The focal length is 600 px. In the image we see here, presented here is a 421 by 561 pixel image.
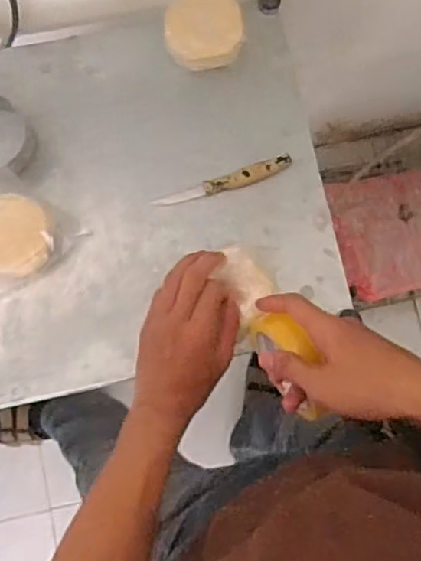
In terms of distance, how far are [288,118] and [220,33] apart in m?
0.118

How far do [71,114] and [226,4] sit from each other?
20.9cm

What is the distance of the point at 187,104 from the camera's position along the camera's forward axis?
65.2 centimetres

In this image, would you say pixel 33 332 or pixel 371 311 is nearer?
pixel 33 332

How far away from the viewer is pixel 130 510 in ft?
1.459

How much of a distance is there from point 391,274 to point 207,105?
2.155 feet

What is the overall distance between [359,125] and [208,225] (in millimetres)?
752

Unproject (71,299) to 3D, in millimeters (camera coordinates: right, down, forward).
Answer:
(-146, 19, 641)

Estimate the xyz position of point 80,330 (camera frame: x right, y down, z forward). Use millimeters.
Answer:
(-135, 51, 638)

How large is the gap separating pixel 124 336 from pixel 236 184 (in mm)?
198

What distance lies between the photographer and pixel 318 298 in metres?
0.633

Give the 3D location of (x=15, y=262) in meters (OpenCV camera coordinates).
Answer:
(-0.195, -0.018, 0.607)

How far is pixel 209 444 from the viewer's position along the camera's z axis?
1304 mm

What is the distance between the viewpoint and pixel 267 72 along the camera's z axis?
65.2cm

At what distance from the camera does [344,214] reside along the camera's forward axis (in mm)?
1145

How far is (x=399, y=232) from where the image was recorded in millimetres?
1161

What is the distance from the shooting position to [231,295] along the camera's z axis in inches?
23.02

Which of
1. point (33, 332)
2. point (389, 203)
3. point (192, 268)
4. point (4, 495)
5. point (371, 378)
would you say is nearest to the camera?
point (371, 378)

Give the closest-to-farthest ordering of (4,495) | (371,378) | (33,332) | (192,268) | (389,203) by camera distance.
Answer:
1. (371,378)
2. (192,268)
3. (33,332)
4. (389,203)
5. (4,495)

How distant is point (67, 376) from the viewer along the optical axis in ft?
2.062

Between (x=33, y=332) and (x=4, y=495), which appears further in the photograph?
(x=4, y=495)

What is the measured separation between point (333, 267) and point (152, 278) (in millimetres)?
192

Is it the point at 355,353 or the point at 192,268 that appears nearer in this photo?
the point at 355,353
